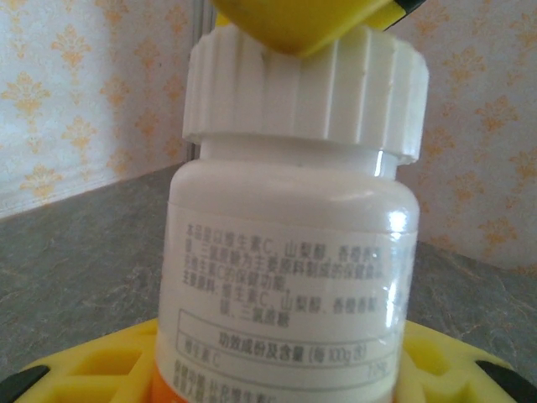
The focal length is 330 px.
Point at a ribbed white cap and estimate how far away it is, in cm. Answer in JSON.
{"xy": [358, 92], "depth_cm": 5.1}
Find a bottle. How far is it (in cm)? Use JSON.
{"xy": [291, 226], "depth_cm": 4.8}
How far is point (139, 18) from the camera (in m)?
0.547
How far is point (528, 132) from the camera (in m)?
0.500
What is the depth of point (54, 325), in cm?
30.4
